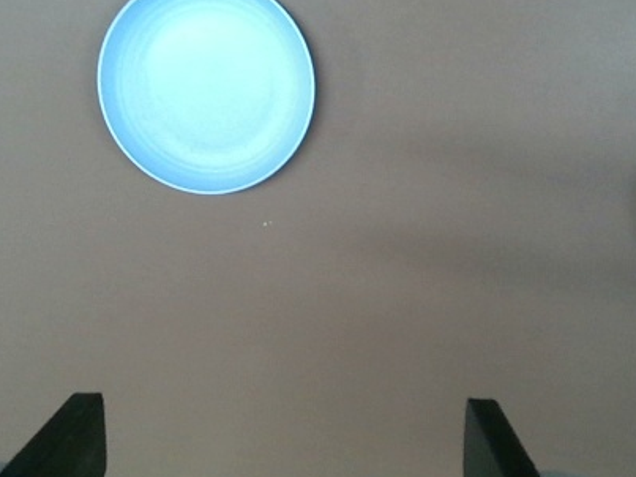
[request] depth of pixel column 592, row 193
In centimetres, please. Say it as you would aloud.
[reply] Sixty centimetres.
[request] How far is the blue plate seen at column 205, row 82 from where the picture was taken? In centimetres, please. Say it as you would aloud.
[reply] Fifty-seven centimetres.
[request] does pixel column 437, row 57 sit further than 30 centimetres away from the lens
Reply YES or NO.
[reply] YES.
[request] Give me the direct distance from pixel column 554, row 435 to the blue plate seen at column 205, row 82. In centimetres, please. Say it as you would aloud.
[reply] Fifty-two centimetres.
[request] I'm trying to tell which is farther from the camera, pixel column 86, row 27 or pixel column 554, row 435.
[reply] Pixel column 554, row 435.
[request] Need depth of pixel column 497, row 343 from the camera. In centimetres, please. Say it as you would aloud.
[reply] Sixty-five centimetres.
